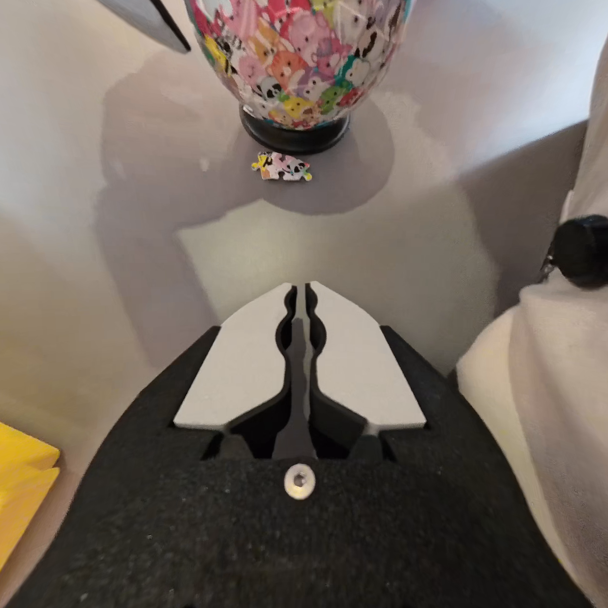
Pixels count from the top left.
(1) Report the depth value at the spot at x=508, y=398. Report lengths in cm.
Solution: Roughly 13.4 cm from the viewpoint.
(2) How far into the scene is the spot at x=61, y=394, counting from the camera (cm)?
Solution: I'd estimate 14.9 cm.
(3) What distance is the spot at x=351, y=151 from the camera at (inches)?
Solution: Estimated at 8.1 in.
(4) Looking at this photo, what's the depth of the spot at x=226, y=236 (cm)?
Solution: Depth: 18.0 cm.
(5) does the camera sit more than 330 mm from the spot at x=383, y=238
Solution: nope
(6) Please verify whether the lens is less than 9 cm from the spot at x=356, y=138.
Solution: nope
